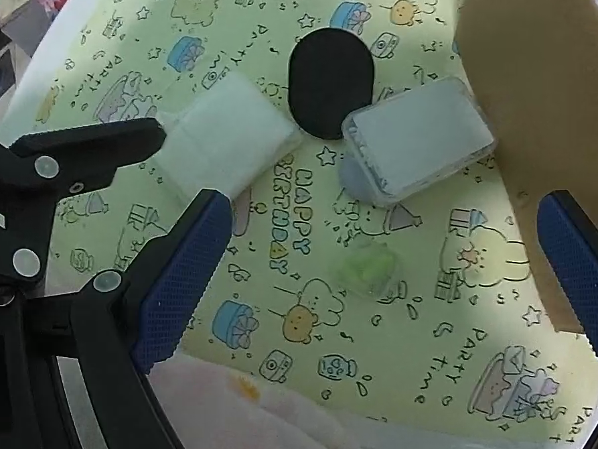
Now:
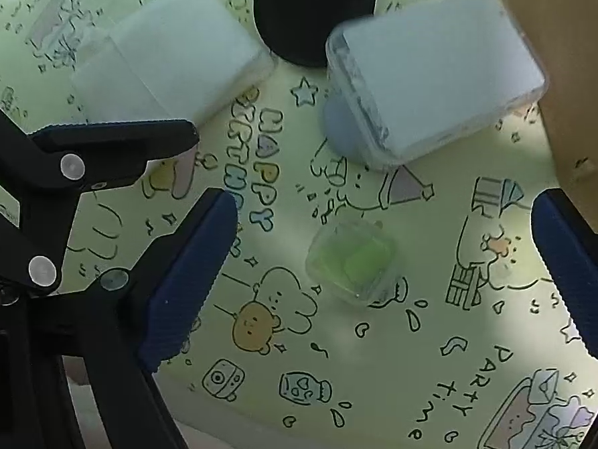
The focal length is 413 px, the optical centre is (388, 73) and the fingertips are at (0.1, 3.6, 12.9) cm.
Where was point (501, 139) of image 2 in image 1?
[468, 181]
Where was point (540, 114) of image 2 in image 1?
[496, 162]
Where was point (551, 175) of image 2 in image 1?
[507, 204]
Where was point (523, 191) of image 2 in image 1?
[486, 217]
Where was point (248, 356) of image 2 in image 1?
[294, 346]
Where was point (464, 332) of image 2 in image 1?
[449, 319]
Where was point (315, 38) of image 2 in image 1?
[334, 121]
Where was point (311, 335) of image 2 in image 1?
[340, 326]
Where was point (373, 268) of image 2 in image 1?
[382, 276]
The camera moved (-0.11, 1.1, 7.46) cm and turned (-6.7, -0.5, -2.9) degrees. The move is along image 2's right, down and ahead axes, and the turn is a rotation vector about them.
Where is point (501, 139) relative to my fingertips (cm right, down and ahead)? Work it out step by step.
In image 1: (468, 181)
Lens distortion: small
Without the rotation = (468, 181) rotated by (6.7, 0.5, 2.9) degrees = (466, 135)
Disparity in x = 466 - 501 = -35 px
Pixels from centre = 466 - 388 = 78 px
Depth = (focal length × move right - pixels from centre × move ahead) / disparity = (413 × (-0.11) - 78 × 7.46) / (-35) = (-45.43 - 581.88) / (-35) = -627.31 / (-35) = 17.9 cm
Right of the camera ≈ 5.1 cm
Down from the camera ≈ 3.0 cm
From the fingertips = (right, down, depth) - fingertips = (5.1, 3.0, 17.9) - (0.1, 3.6, 12.9) = (5.0, -0.6, 5.0) cm
Is that point where the fingertips would close? no
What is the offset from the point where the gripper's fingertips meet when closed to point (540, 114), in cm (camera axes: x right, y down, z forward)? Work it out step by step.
In image 1: (496, 162)
Lens distortion: small
Without the rotation = (496, 162) rotated by (6.7, 0.5, 2.9) degrees = (494, 118)
Disparity in x = 494 - 540 = -46 px
Pixels from centre = 494 - 388 = 106 px
Depth = (focal length × move right - pixels from centre × move ahead) / disparity = (413 × (-0.11) - 106 × 7.46) / (-46) = (-45.43 - 790.76) / (-46) = -836.19 / (-46) = 18.2 cm
Right of the camera ≈ 7.0 cm
Down from the camera ≈ 1.9 cm
From the fingertips = (right, down, depth) - fingertips = (7.0, 1.9, 18.2) - (0.1, 3.6, 12.9) = (6.9, -1.7, 5.3) cm
Is that point where the fingertips would close? no
